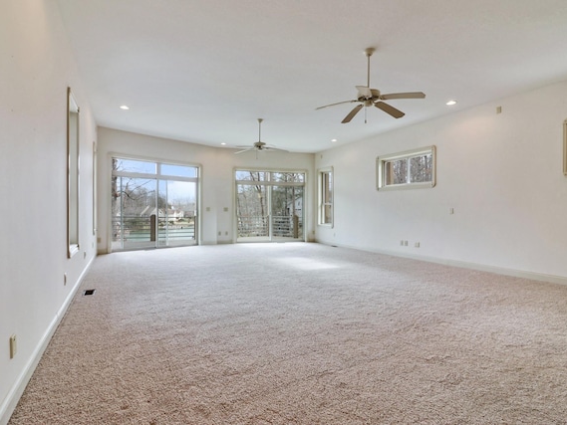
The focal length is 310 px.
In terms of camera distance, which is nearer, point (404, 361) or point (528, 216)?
point (404, 361)

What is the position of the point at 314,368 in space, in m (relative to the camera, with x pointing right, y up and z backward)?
(0.21, -1.06, -2.10)

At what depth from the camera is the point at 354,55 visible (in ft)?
12.5

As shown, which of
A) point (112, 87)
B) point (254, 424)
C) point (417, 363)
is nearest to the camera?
point (254, 424)

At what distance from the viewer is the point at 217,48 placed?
12.1ft

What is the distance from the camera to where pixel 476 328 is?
2827mm

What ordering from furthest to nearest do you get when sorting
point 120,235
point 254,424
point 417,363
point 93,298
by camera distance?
point 120,235
point 93,298
point 417,363
point 254,424

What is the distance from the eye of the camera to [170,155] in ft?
28.3

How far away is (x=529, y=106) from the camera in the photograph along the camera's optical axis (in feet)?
16.2

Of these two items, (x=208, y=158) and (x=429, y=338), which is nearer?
(x=429, y=338)

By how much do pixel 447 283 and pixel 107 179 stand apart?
755 cm

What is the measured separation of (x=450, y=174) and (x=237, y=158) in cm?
610

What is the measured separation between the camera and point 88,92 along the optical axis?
515 centimetres

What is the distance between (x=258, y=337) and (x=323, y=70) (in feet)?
11.6

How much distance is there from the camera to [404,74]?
14.2 ft

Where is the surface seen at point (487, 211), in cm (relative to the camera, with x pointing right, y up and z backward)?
(369, 2, -557)

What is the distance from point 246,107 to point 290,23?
2761mm

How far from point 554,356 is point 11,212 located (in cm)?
380

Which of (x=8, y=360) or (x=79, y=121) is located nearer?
(x=8, y=360)

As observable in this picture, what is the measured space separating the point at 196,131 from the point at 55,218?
524 cm

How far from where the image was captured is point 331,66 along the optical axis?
4130mm

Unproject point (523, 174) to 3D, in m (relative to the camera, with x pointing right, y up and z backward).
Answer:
(3.94, 0.62, -5.05)

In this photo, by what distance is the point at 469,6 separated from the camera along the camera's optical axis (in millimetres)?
2886
